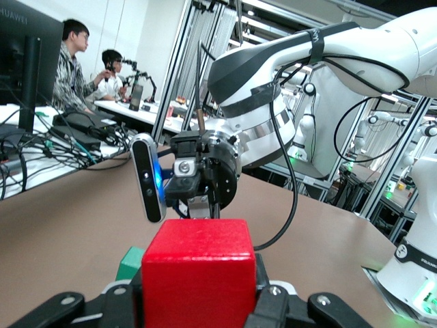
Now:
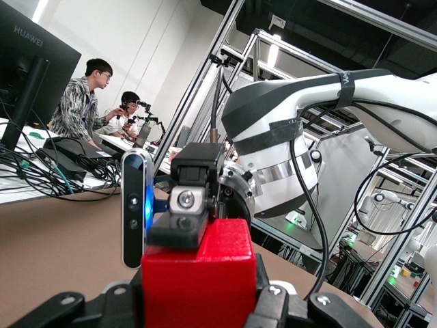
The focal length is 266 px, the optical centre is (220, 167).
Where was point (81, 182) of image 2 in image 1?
[99, 152]
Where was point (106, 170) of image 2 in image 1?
[116, 136]
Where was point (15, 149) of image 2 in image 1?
[33, 131]
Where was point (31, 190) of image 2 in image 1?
[62, 167]
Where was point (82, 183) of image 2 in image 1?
[100, 152]
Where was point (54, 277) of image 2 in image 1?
[113, 231]
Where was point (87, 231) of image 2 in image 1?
[121, 193]
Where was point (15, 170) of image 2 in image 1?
[41, 151]
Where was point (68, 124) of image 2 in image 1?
[60, 96]
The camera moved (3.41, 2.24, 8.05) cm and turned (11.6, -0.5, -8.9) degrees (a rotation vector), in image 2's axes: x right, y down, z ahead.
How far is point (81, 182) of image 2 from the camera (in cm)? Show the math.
Same point in image 1: (99, 152)
Lens distortion: small
Without the rotation = (99, 152) rotated by (-11.6, 0.5, 8.9) degrees = (101, 187)
Disparity in x = 101 − 81 = 20 px
Pixels from centre = 101 − 220 = -119 px
Depth = (focal length × move right − pixels from centre × move ahead) / disparity = (266 × 3.41 − (-119) × 8.05) / 20 = (907.06 − (-957.95)) / 20 = 1865.01 / 20 = 93.3 cm
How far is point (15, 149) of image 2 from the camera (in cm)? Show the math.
Same point in image 1: (33, 131)
Lens distortion: small
Without the rotation = (33, 131) rotated by (-11.6, 0.5, 8.9) degrees = (43, 157)
Disparity in x = 43 − 15 = 28 px
Pixels from centre = 43 − 220 = -177 px
Depth = (focal length × move right − pixels from centre × move ahead) / disparity = (266 × 3.41 − (-177) × 8.05) / 28 = (907.06 − (-1424.85)) / 28 = 2331.91 / 28 = 83.3 cm
